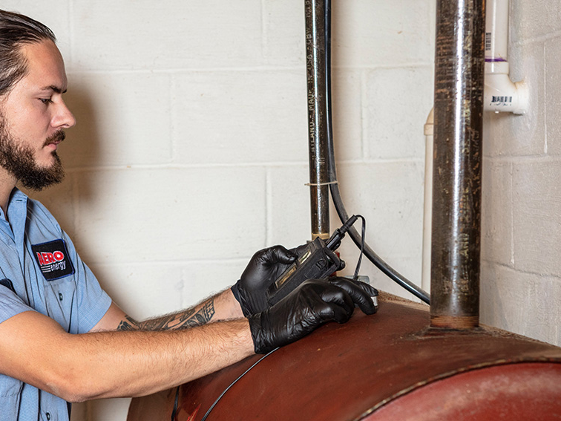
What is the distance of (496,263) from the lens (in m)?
1.46

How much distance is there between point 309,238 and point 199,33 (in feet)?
2.19

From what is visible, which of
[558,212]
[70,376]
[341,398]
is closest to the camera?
[341,398]

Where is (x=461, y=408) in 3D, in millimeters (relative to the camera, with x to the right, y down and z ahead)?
(181, 197, 580)

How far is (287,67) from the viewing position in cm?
169

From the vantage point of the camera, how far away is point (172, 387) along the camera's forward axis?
1101 millimetres

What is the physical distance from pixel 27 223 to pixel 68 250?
111mm

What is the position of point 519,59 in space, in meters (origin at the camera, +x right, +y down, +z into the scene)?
(0.55, -0.35, 1.32)

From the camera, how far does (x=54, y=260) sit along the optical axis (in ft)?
4.48

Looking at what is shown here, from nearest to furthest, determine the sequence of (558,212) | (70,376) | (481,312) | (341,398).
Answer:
(341,398)
(70,376)
(558,212)
(481,312)

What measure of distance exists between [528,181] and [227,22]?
0.93 metres

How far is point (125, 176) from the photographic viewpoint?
5.58ft

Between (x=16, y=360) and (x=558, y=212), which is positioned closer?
(x=16, y=360)

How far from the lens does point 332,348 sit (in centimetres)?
78

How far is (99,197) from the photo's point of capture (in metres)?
1.70

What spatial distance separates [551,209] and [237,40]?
0.97 metres

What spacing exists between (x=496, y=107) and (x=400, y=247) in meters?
0.59

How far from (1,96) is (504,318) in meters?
1.25

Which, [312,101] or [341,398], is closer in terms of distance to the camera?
[341,398]

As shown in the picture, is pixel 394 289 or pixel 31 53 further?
pixel 394 289

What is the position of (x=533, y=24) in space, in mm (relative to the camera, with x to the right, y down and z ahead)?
(558, -410, 1272)

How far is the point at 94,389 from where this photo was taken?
3.19 feet

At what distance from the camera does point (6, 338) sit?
97cm
